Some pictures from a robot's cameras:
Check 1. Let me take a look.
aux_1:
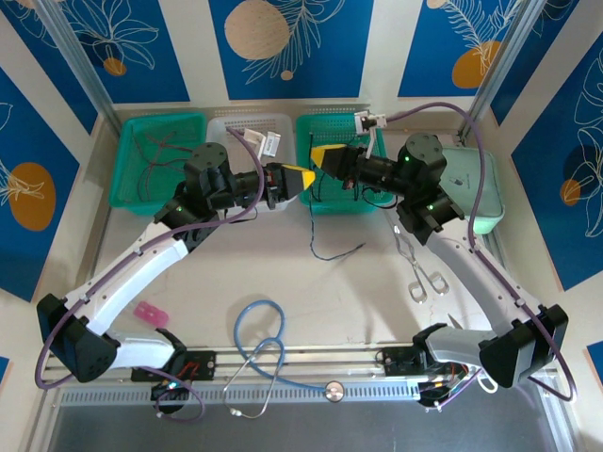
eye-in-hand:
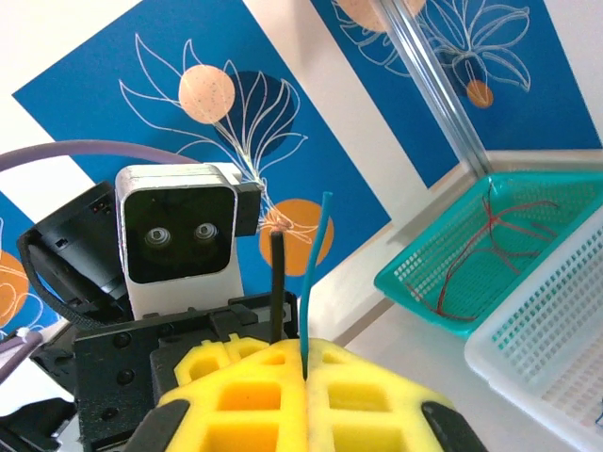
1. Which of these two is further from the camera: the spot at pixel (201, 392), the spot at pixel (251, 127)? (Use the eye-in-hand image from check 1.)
the spot at pixel (251, 127)
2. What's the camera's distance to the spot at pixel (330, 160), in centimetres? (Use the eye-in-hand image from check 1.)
75.9 centimeters
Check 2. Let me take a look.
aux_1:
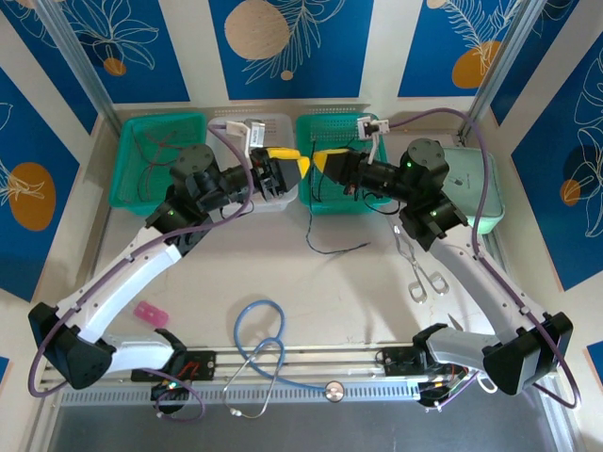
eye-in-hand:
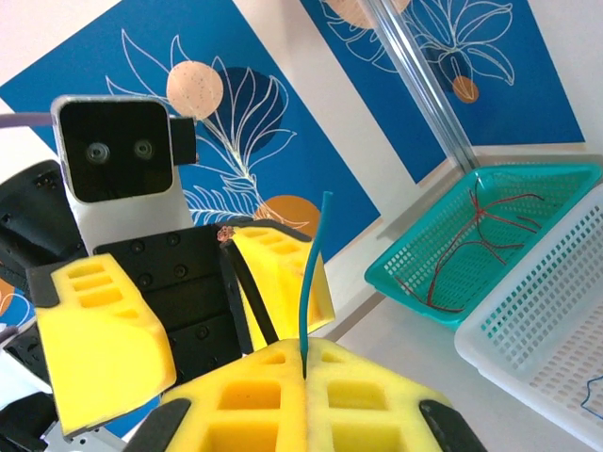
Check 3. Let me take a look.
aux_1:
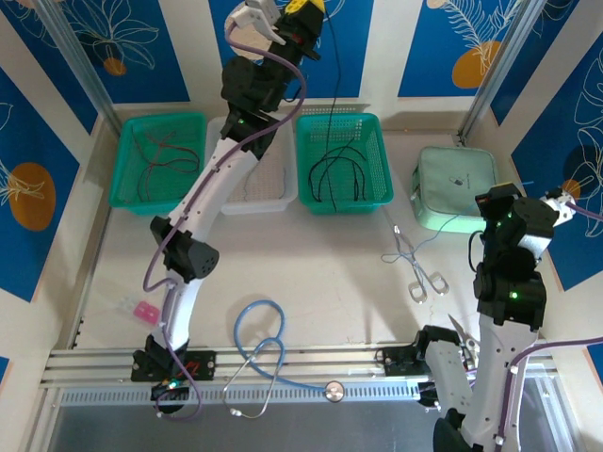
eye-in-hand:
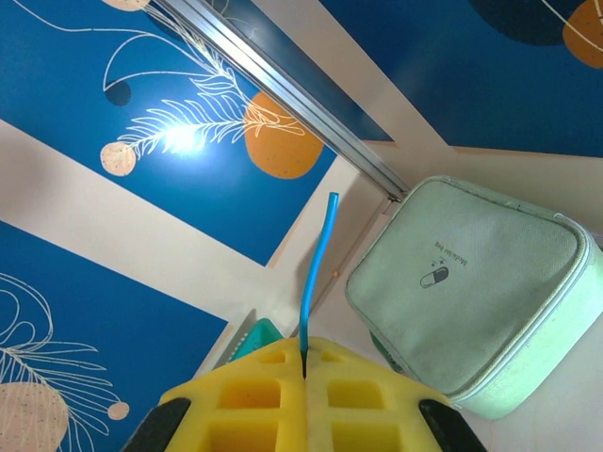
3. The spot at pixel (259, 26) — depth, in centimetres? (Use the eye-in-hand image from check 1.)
67.9 centimeters
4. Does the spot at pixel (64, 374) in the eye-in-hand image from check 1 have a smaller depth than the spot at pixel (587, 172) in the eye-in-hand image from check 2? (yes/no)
yes
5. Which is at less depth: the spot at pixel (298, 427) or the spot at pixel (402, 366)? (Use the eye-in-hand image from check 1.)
the spot at pixel (298, 427)
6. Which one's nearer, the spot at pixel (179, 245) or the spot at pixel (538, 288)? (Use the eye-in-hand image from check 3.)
the spot at pixel (538, 288)
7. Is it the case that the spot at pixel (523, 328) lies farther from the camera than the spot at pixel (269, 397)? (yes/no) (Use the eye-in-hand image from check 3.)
yes
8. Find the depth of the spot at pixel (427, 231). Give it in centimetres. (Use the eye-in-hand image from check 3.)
48.6 centimeters
